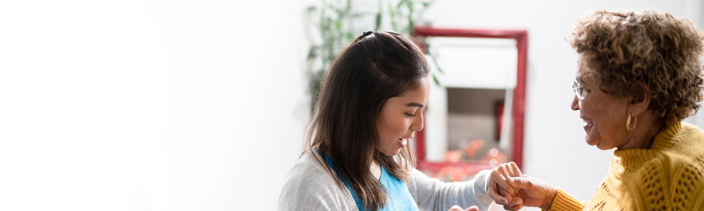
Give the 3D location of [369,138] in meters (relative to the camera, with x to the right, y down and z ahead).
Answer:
(0.04, 0.08, 1.36)

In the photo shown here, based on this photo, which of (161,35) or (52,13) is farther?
(161,35)

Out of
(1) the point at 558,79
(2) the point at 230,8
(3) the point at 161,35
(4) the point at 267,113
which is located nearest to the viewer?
(3) the point at 161,35

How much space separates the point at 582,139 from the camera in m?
3.17

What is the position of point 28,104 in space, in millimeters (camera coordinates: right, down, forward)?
(-601, -2, 1027)

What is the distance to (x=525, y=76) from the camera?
3.15 m

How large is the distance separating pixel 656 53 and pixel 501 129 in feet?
7.36

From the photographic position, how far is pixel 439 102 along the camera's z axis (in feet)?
10.8

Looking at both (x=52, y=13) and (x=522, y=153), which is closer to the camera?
(x=52, y=13)

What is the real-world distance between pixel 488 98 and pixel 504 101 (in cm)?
9

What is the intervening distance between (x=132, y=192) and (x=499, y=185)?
3.17 ft

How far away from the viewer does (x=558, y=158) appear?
325 cm

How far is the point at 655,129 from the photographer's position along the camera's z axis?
1.18m

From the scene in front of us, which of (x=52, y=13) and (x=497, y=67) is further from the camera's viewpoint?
(x=497, y=67)

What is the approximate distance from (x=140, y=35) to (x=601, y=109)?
1.09 m

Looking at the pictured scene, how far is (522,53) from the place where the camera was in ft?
10.1

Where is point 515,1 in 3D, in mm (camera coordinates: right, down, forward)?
(921, -586, 3119)

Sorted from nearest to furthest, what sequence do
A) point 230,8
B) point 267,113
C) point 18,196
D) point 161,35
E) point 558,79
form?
point 18,196
point 161,35
point 230,8
point 267,113
point 558,79

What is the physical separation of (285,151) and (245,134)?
0.50m

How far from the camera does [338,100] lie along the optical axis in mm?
1348

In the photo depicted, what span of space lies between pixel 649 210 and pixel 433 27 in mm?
2238

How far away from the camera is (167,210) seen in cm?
147

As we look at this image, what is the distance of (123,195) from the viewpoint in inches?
50.3
